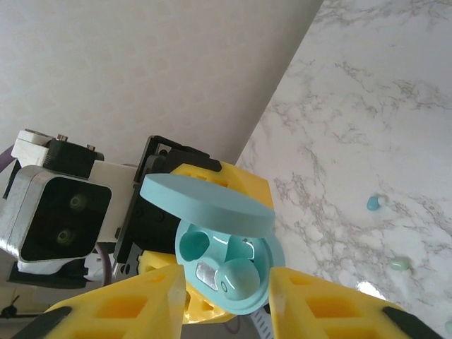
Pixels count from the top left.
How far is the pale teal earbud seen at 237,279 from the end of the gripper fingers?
0.5 in

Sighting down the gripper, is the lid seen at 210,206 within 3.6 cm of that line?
yes

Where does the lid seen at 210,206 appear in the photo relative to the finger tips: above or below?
above

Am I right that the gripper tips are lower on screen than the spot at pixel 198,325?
no

